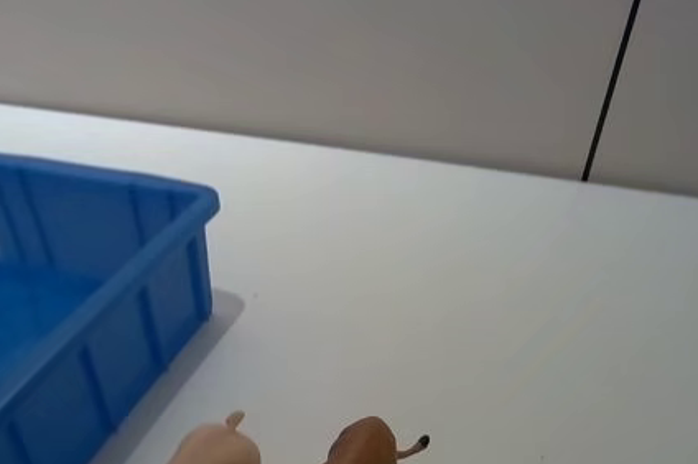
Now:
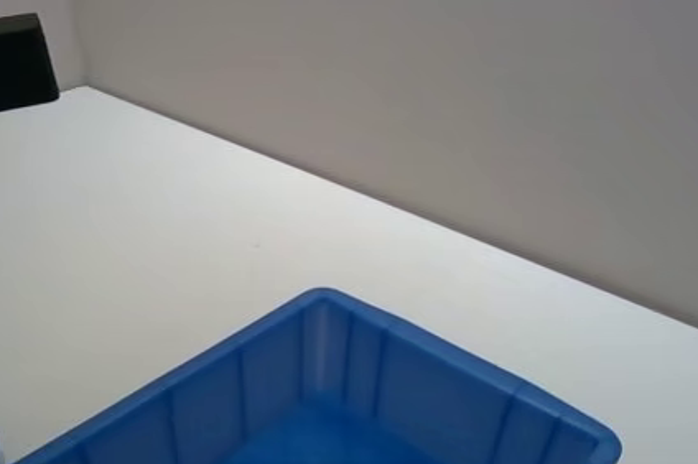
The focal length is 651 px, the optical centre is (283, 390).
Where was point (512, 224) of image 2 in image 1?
[171, 101]
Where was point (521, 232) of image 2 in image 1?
[180, 106]
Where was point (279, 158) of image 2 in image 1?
out of view
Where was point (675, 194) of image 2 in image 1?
[277, 33]
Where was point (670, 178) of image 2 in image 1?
[269, 20]
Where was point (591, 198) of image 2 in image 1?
[220, 56]
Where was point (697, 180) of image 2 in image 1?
[287, 15]
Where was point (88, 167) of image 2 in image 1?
out of view
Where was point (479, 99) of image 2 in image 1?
out of view
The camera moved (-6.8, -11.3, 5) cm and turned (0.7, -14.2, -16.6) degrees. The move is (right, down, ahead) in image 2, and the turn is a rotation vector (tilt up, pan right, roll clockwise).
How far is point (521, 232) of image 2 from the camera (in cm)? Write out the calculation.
In image 1: (180, 106)
Lens distortion: small
Corrected for the turn = (180, 106) rotated by (-0.7, 14.2, 16.6) degrees = (425, 119)
Disparity in y = 119 - 232 = -113 px
Pixels from centre = 119 - 390 = -271 px
Depth = (focal length · move down - pixels from centre · move ahead) / disparity = (651 · (-11.3) - (-271) · 5) / (-113) = (-7356.3 - (-1355)) / (-113) = -6001.3 / (-113) = 53.1 cm
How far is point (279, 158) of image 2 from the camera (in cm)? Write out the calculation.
In image 1: out of view, so can't triangulate
Depth by eye ≈ 67.1 cm
